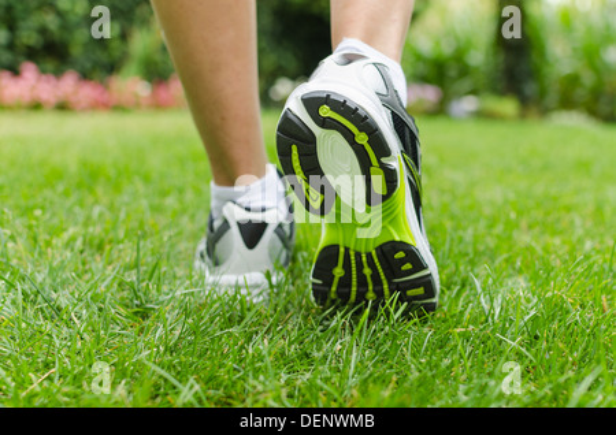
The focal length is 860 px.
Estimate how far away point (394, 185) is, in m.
0.650
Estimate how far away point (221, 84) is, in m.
0.740
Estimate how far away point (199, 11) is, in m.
0.709
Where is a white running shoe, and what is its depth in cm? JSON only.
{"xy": [359, 183], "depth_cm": 64.8}
